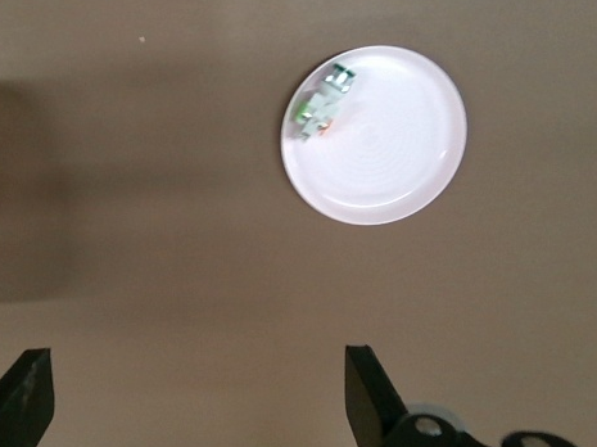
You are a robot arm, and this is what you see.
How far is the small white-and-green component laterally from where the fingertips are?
right by 9.5 cm
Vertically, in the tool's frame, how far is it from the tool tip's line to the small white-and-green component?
up by 8.1 cm
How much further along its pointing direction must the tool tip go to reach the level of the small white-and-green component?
32.5 cm
